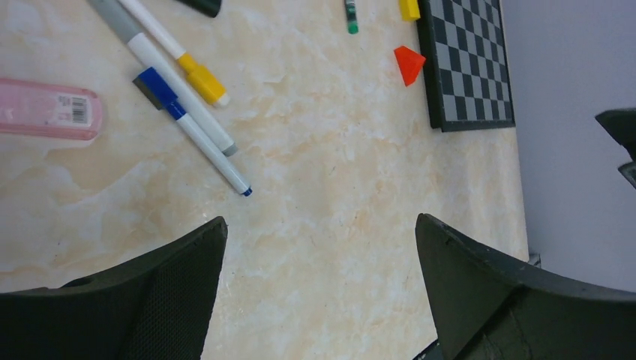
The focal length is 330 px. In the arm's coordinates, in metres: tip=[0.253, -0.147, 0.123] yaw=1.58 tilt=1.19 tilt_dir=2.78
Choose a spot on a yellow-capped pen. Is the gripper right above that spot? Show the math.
Yellow-capped pen: at (199, 76)
Spot straight below the gripper: (218, 227)
Gap right in the picture ≈ -0.028 m
Gap up in the picture ≈ 0.098 m
Picture right, in the arm's axes = (cos(yaw), sin(yaw)) = (cos(1.58), sin(1.58)) = (-0.009, 1.000)
Picture up, in the arm's axes = (-sin(yaw), cos(yaw)) = (-1.000, -0.009)
Move = gap right × picture right + gap up × picture up = -0.028 × (-0.009, 1.000) + 0.098 × (-1.000, -0.009) = (-0.098, -0.029) m
New position = tip + move = (0.253, -0.147) + (-0.098, -0.029) = (0.155, -0.176) m
Length of the move = √((-0.098)² + (-0.029)²) = 0.102 m
Lined up (within 0.02 m)? 0.102 ≥ 0.02, so no
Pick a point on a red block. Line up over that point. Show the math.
Red block: at (412, 60)
Spot straight below the gripper: (218, 227)
Gap right in the picture ≈ 0.224 m
Gap up in the picture ≈ 0.207 m
Picture right, in the arm's axes = (cos(yaw), sin(yaw)) = (cos(1.58), sin(1.58)) = (-0.009, 1.000)
Picture up, in the arm's axes = (-sin(yaw), cos(yaw)) = (-1.000, -0.009)
Move = gap right × picture right + gap up × picture up = 0.224 × (-0.009, 1.000) + 0.207 × (-1.000, -0.009) = (-0.209, 0.222) m
New position = tip + move = (0.253, -0.147) + (-0.209, 0.222) = (0.044, 0.075) m
Length of the move = √((-0.209)² + 0.222²) = 0.305 m
Already lined up (within 0.02 m)? 0.305 ≥ 0.02, so no
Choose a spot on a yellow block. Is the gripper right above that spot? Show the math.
Yellow block: at (414, 14)
Spot straight below the gripper: (218, 227)
Gap right in the picture ≈ 0.236 m
Gap up in the picture ≈ 0.277 m
Picture right, in the arm's axes = (cos(yaw), sin(yaw)) = (cos(1.58), sin(1.58)) = (-0.009, 1.000)
Picture up, in the arm's axes = (-sin(yaw), cos(yaw)) = (-1.000, -0.009)
Move = gap right × picture right + gap up × picture up = 0.236 × (-0.009, 1.000) + 0.277 × (-1.000, -0.009) = (-0.279, 0.234) m
New position = tip + move = (0.253, -0.147) + (-0.279, 0.234) = (-0.026, 0.087) m
Length of the move = √((-0.279)² + 0.234²) = 0.364 m
Lined up (within 0.02 m)? 0.364 ≥ 0.02, so no
